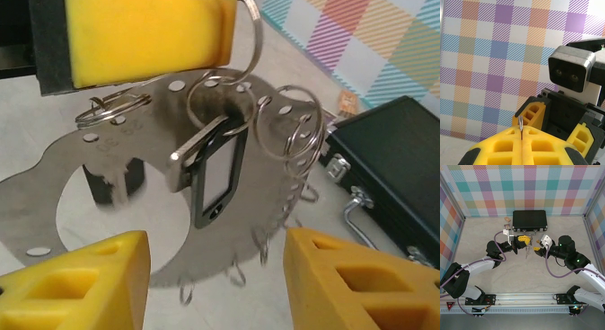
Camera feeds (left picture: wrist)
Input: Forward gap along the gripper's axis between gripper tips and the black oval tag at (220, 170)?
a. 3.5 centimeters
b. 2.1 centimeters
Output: b.
